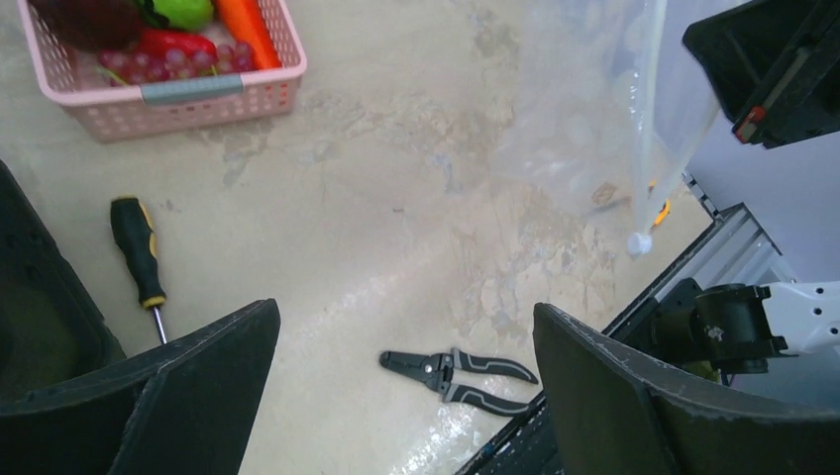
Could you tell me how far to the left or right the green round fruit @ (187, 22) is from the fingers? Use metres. 0.234 metres left
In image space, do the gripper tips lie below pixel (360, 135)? yes
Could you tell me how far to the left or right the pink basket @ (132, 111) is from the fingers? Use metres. 0.253 metres left
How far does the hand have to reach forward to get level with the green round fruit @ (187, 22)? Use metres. 0.369 metres
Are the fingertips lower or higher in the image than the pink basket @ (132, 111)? lower
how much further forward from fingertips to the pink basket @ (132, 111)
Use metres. 0.253 metres
